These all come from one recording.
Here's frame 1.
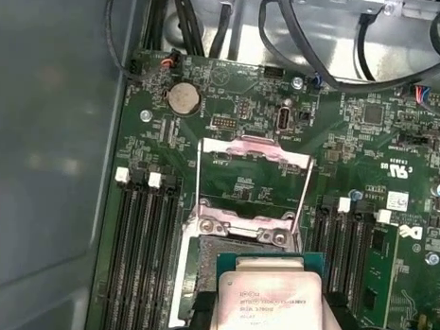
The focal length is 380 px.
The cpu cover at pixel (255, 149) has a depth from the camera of 23.9cm.
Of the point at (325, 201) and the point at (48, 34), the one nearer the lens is the point at (48, 34).
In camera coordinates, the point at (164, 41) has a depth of 26.9cm.
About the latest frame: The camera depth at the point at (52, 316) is 21.1cm.
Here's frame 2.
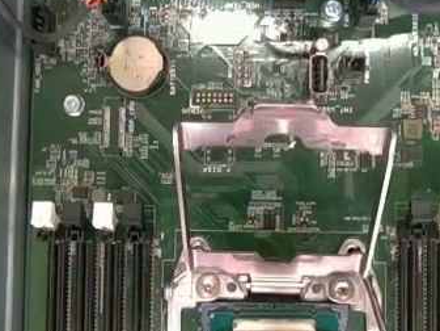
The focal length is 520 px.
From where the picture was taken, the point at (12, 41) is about 18.8cm away.
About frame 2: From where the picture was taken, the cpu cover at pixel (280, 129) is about 18.1cm away.
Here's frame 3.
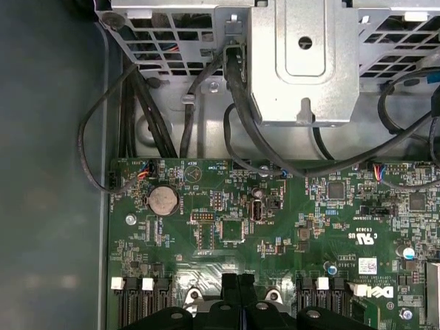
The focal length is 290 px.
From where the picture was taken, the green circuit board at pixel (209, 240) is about 20.7cm away.
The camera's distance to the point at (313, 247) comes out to 20.6cm.
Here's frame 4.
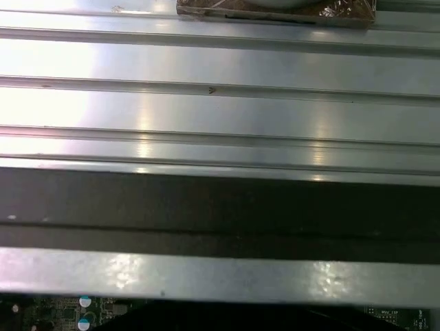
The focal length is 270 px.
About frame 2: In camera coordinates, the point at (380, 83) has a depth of 18.7cm.
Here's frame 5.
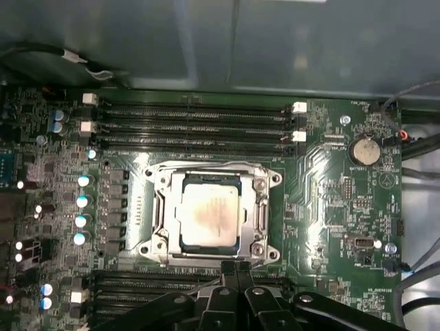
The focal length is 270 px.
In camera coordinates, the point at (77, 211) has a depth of 20.0cm.
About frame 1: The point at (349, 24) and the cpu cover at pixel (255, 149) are 11.2cm apart.
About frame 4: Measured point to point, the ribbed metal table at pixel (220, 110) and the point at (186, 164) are 5.2cm apart.
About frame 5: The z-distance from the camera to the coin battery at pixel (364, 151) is 20.0cm.
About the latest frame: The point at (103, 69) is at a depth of 18.4cm.
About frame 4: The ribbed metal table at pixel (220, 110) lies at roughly 22.2cm from the camera.
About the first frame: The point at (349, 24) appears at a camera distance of 25.3cm.
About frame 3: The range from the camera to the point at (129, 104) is 22.9cm.
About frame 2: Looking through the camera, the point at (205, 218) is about 18.8cm away.
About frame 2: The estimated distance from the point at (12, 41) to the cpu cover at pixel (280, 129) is 10.0cm.
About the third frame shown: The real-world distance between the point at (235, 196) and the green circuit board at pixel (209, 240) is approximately 3.5cm.
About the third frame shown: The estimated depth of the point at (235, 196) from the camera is 21.0cm.
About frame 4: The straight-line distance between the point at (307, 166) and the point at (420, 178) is 9.2cm.
